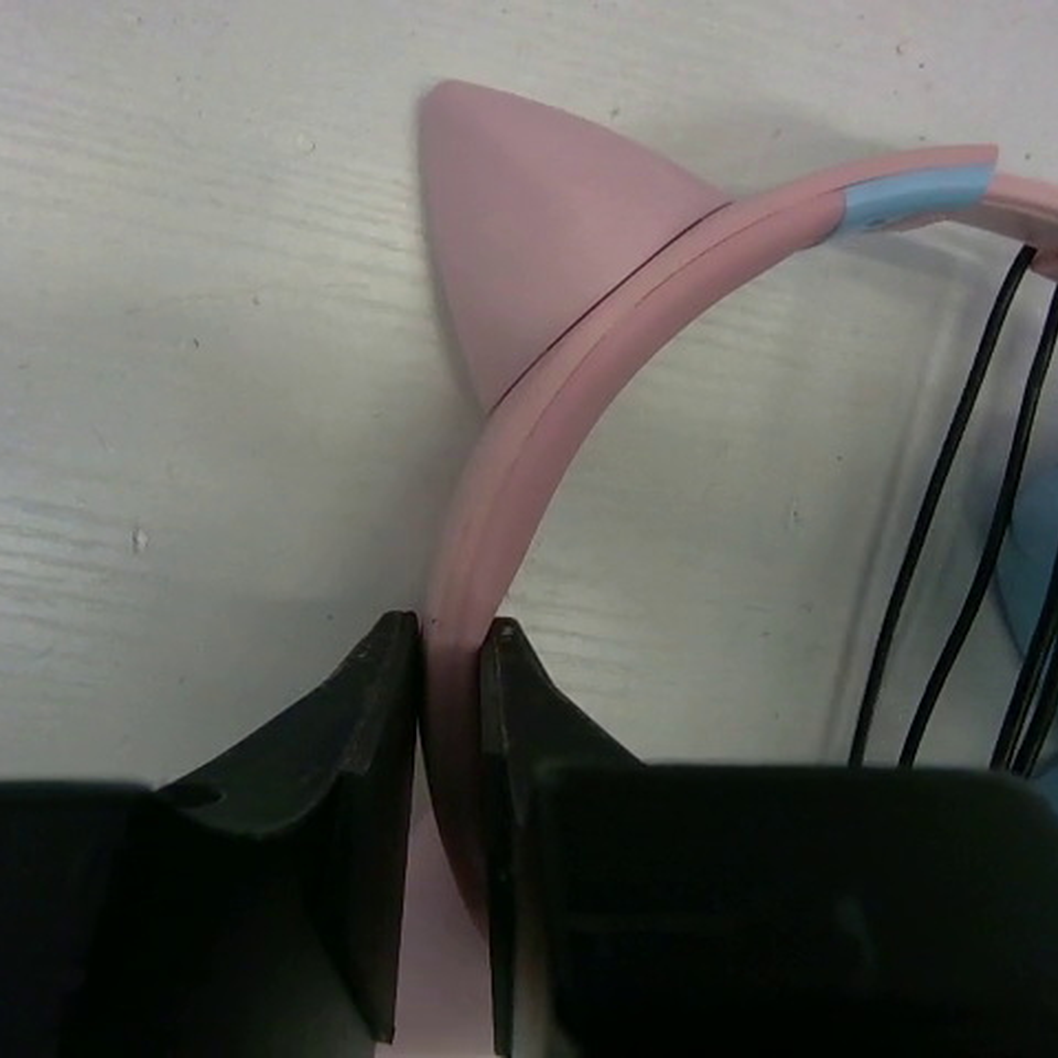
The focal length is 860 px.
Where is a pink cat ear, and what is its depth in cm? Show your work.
Location: (552, 208)
Opposite edges: (428, 97), (602, 297)
Span in pixels = sqrt((602 - 428)**2 + (297 - 97)**2) = 265 px
Physical span ~ 4.2 cm
Depth = focal length * physical span / span in pixels = 860 * 4.2 / 265 = 13.6 cm
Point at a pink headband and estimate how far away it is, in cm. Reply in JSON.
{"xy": [580, 247], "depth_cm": 13.5}
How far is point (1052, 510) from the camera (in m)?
0.155
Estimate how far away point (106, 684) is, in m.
0.144
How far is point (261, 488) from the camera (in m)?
0.143
